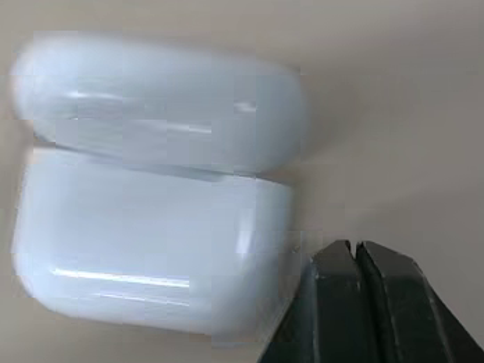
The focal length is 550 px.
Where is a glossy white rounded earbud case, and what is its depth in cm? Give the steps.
Position in the image: (148, 227)
Edge pixels: (128, 322), (168, 47)
Apparent span = √((168 − 128)² + (322 − 47)²) = 278 px
Actual span ≈ 4.4 cm
Depth = focal length × actual span / apparent span = 550 × 4.4 / 278 = 8.7 cm
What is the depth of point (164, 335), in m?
0.10
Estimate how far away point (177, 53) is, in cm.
8.5
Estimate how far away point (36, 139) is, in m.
0.10
